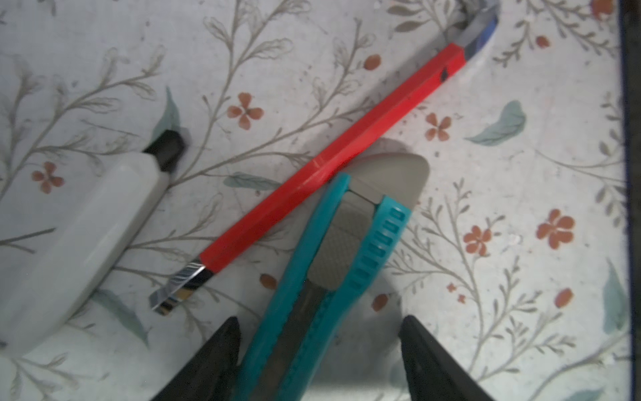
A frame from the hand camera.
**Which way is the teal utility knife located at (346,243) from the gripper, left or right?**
Right

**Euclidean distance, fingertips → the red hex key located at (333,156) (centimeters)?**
6.7cm

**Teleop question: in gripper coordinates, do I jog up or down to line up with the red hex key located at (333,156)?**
Up

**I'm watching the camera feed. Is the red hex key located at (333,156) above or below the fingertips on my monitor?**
Above

